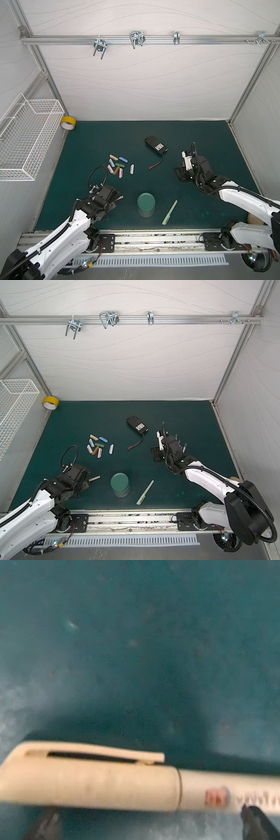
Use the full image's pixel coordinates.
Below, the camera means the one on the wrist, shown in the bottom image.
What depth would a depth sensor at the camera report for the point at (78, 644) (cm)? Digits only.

10.2

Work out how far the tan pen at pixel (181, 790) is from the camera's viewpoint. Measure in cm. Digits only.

10.4

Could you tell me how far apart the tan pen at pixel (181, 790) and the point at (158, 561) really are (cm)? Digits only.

7.3

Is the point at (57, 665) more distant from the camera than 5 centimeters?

Yes

